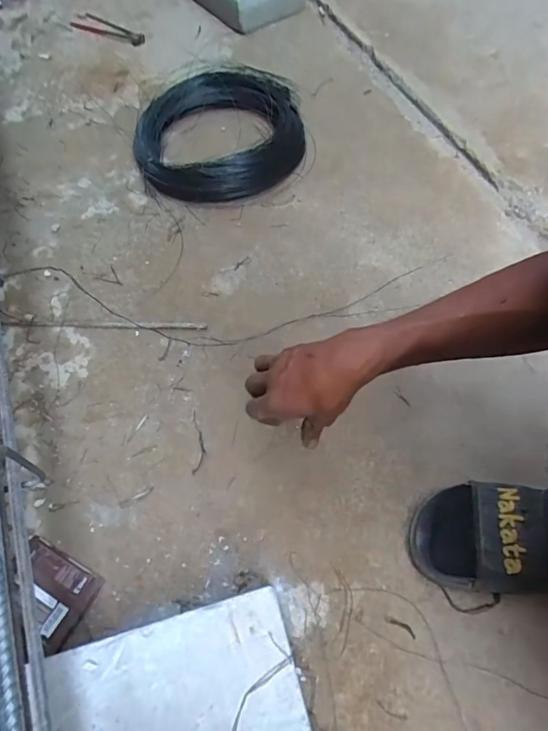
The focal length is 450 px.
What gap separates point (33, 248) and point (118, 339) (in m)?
0.240

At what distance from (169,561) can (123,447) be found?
15.0 centimetres

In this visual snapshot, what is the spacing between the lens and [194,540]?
1.713 feet

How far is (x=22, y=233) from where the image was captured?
0.740 meters

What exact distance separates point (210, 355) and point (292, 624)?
335mm

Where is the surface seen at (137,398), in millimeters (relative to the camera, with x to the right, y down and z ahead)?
(-182, 43, 601)

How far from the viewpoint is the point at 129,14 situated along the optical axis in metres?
1.034

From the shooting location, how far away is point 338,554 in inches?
20.17

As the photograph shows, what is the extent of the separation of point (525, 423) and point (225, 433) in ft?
1.244

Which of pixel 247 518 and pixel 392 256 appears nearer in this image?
pixel 247 518

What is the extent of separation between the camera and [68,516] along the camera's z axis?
0.536m

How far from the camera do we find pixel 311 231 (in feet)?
2.370

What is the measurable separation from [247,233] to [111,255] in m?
0.221

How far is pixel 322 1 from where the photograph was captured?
1015mm

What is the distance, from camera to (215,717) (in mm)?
385

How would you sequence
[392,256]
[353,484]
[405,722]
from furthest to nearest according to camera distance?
1. [392,256]
2. [353,484]
3. [405,722]

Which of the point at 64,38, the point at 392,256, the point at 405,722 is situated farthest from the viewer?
the point at 64,38

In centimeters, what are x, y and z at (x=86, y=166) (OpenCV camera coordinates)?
(-34.6, -36.6, 81.4)

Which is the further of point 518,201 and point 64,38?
point 64,38

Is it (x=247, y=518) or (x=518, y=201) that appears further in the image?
(x=518, y=201)

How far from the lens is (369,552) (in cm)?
51.3

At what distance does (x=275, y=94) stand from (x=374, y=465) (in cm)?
67.9

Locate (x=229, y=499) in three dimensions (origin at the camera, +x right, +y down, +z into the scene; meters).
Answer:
(-0.053, 0.159, 0.540)
